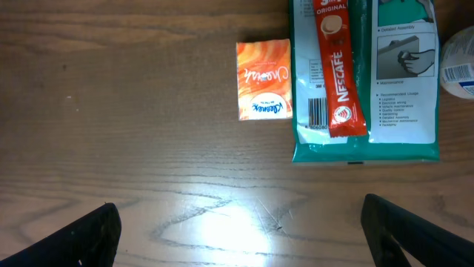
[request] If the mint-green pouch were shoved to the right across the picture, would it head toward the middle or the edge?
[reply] the edge
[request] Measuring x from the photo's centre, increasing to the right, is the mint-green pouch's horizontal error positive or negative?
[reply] positive
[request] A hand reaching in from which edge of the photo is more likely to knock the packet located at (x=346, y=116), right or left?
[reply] right
